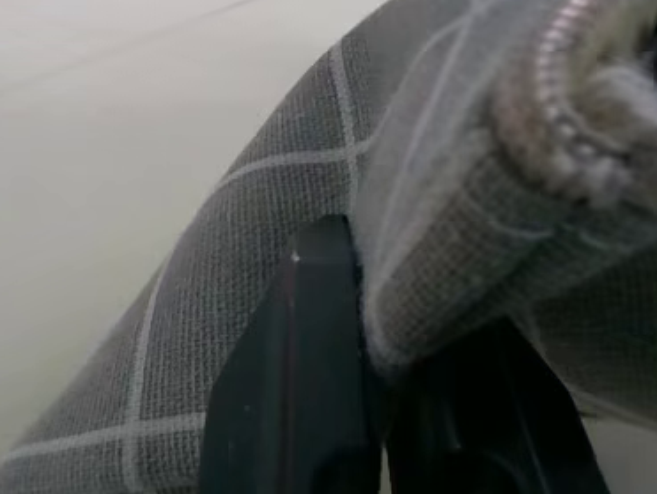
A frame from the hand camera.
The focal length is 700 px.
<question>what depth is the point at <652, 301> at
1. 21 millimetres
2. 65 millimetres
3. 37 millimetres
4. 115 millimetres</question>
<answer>2.</answer>
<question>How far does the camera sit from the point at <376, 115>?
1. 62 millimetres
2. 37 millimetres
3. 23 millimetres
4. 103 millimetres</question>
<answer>4.</answer>
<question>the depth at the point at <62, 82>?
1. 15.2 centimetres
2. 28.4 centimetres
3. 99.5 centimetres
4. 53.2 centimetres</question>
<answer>2.</answer>
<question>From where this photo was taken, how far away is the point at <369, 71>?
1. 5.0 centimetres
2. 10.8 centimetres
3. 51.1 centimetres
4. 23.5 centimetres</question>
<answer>2.</answer>
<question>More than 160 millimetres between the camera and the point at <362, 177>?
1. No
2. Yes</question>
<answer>1.</answer>
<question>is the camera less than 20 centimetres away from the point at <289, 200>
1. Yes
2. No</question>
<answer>1.</answer>
